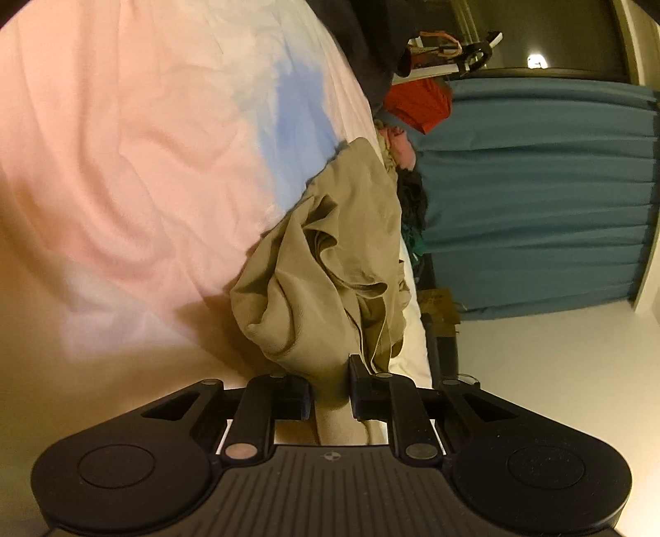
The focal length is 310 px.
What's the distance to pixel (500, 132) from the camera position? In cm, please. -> about 122.3 centimeters
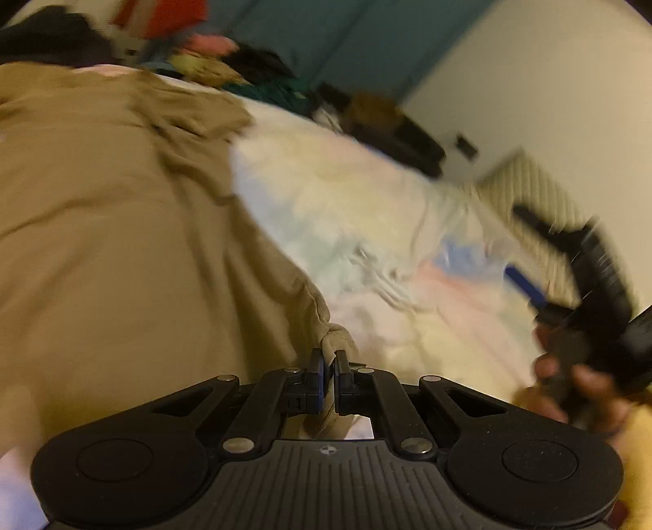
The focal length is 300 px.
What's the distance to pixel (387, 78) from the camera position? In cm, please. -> about 161.5 centimeters
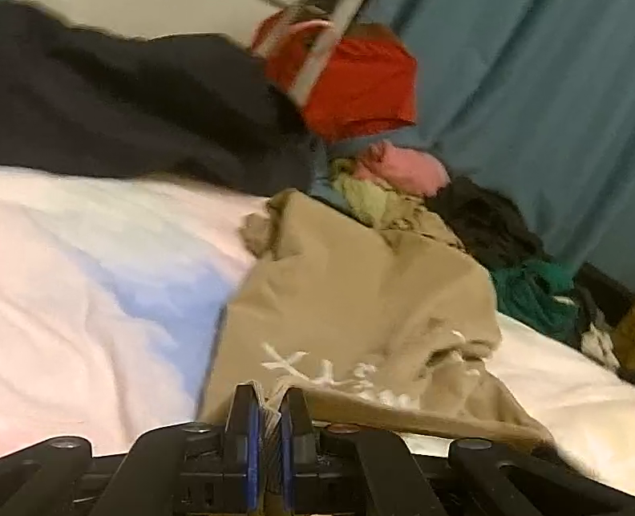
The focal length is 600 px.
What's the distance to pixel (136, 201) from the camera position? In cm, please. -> about 47.1 centimeters
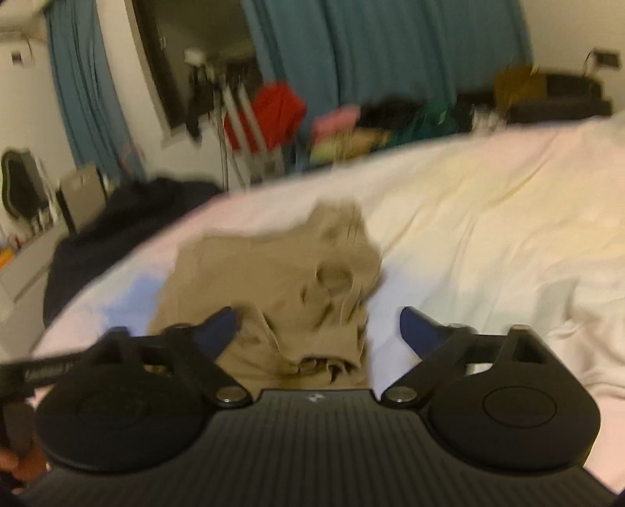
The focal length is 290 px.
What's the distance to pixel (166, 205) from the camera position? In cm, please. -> about 53.4 centimeters
